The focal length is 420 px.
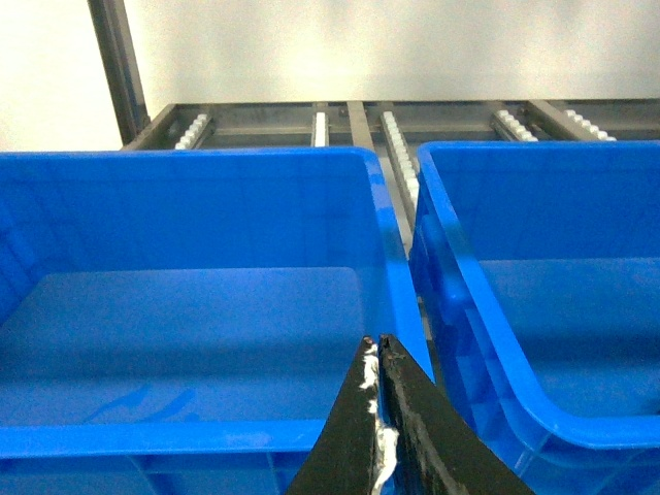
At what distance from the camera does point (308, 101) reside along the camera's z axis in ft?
3.404

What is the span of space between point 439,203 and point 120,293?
38.4 centimetres

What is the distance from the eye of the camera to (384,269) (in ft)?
0.988

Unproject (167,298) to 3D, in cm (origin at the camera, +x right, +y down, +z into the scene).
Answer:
(-20.3, 4.8, 48.8)

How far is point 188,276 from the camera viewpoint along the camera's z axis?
20.27 inches

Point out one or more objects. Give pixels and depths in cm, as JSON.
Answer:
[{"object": "crate", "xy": [187, 438], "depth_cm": 18.5}]

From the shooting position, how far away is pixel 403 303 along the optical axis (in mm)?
259

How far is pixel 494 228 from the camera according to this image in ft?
1.639

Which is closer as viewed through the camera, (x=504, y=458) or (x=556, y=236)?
(x=504, y=458)

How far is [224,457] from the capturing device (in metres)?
0.194

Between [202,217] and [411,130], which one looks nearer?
[202,217]

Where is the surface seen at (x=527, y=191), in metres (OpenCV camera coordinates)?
(0.211, -0.075, 0.469)

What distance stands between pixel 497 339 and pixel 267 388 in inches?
9.55

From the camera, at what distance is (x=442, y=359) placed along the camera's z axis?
0.373 m

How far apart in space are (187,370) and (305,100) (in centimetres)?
80.5

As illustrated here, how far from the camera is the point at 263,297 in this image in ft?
1.604

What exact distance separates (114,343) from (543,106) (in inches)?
40.54
